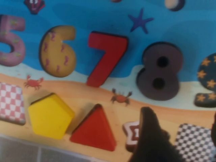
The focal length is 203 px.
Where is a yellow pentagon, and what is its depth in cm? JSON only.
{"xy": [51, 115], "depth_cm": 16.0}
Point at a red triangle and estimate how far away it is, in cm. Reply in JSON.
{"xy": [95, 129], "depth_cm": 16.0}
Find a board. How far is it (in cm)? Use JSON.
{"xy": [101, 13], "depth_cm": 14.2}
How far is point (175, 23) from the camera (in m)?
0.136
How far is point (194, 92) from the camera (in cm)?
14.4
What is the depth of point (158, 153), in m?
0.069
